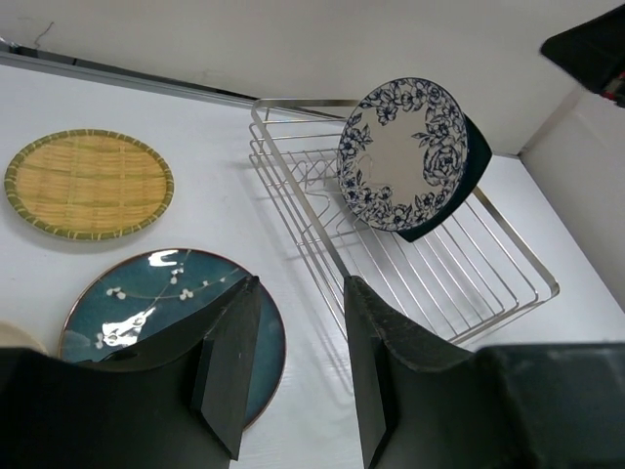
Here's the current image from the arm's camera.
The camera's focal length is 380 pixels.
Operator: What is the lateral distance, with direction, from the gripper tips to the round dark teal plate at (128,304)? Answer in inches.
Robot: left: 7.5
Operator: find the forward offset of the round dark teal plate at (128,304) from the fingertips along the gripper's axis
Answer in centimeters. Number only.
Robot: 11.8
